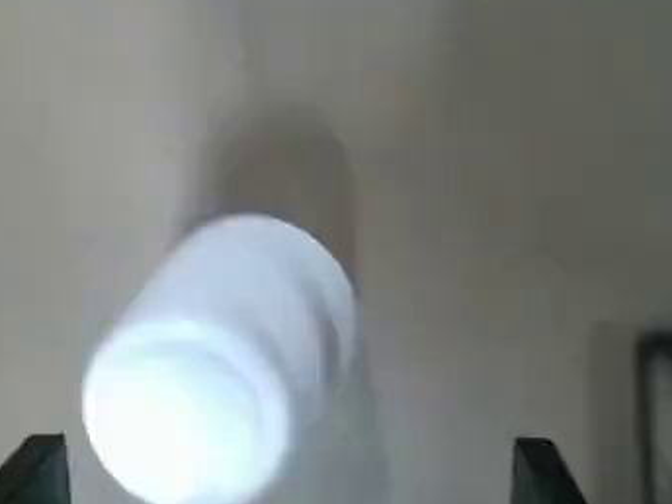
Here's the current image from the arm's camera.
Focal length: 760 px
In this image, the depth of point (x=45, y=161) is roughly 27.3 cm.
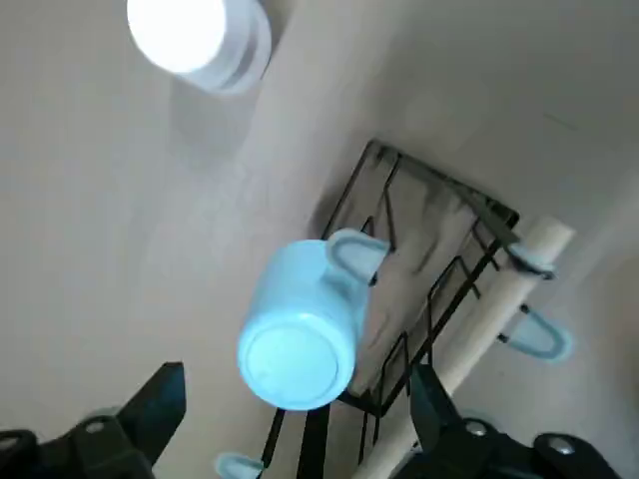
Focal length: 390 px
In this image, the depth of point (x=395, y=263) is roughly 33.3 cm.
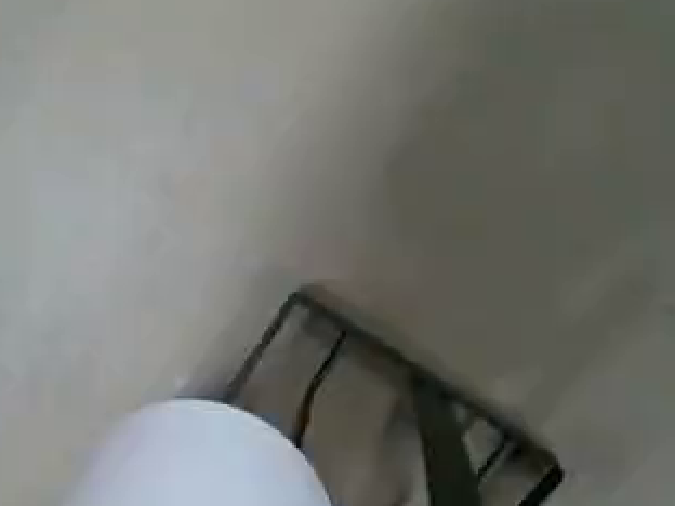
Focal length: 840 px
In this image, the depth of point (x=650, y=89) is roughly 33.4 cm.
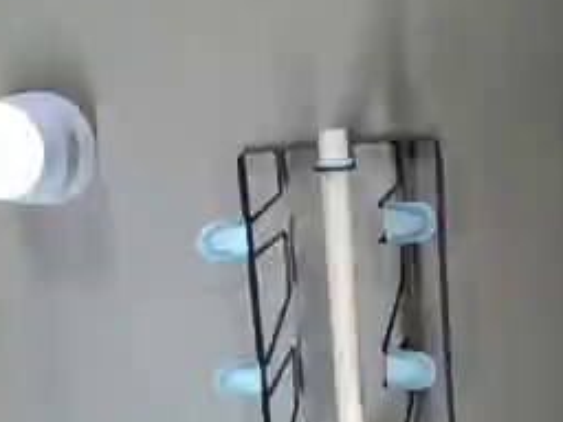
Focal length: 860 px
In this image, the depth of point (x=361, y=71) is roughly 57.2 cm.
